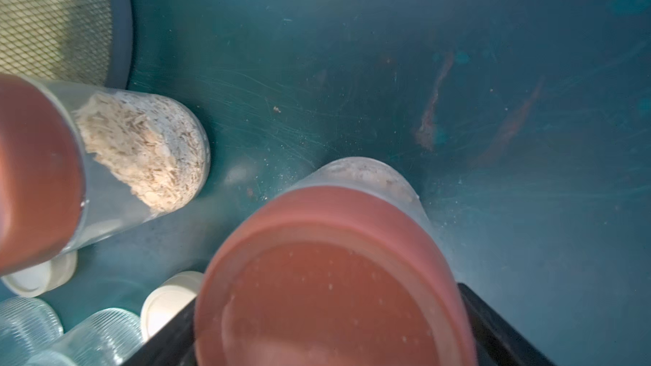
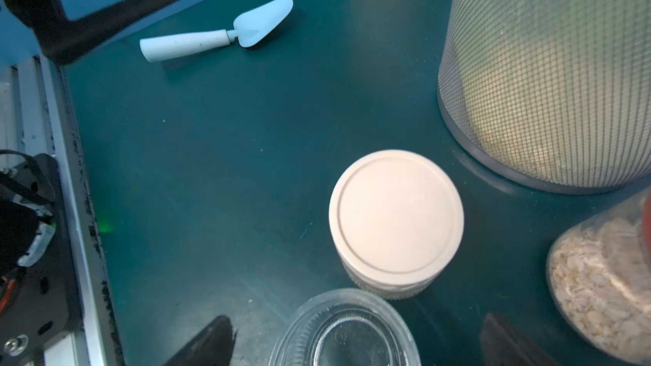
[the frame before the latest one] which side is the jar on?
left
